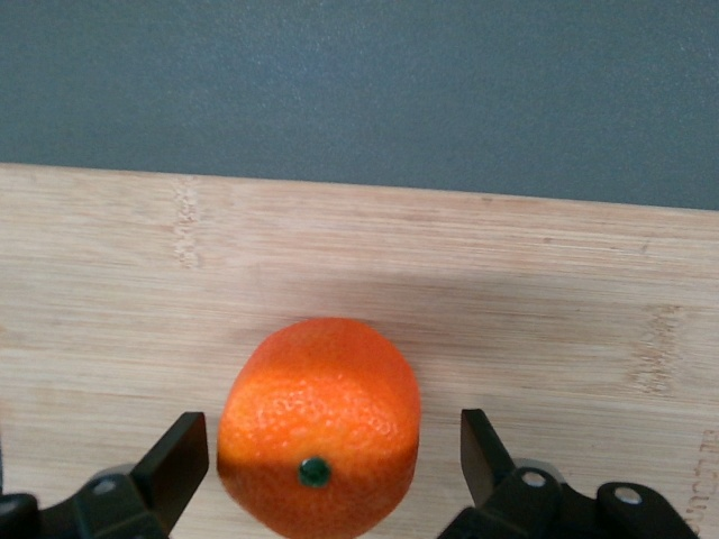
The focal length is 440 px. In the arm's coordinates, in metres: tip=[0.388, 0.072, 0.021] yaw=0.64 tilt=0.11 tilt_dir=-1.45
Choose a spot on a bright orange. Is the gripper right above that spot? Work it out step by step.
Bright orange: at (326, 393)
Where the gripper would land: (335, 438)
Error right in the image ~ 0.002 m
Error up in the image ~ 0.037 m
Image right, in the arm's axes = (cos(yaw), sin(yaw)) = (cos(0.64), sin(0.64)) = (0.802, 0.597)
Image up, in the arm's axes = (-sin(yaw), cos(yaw)) = (-0.597, 0.802)
Move = error right * image right + error up * image up = 0.002 * (0.802, 0.597) + 0.037 * (-0.597, 0.802) = (-0.020, 0.031) m
Target = tip + move = (0.388, 0.072) + (-0.020, 0.031) = (0.368, 0.103) m
Length of the move = sqrt((-0.020)**2 + 0.031**2) = 0.037 m
Lined up (within 0.02 m)? 0.037 >= 0.02, so no
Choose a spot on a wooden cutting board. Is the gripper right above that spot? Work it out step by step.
Wooden cutting board: at (557, 317)
Where the gripper would land: (335, 438)
Error right in the image ~ 0.084 m
Error up in the image ~ 0.043 m
Image right, in the arm's axes = (cos(yaw), sin(yaw)) = (cos(0.64), sin(0.64)) = (0.802, 0.597)
Image up, in the arm's axes = (-sin(yaw), cos(yaw)) = (-0.597, 0.802)
Move = error right * image right + error up * image up = 0.084 * (0.802, 0.597) + 0.043 * (-0.597, 0.802) = (0.042, 0.085) m
Target = tip + move = (0.388, 0.072) + (0.042, 0.085) = (0.430, 0.157) m
Length of the move = sqrt(0.042**2 + 0.085**2) = 0.095 m
Lined up (within 0.02 m)? 0.095 >= 0.02, so no
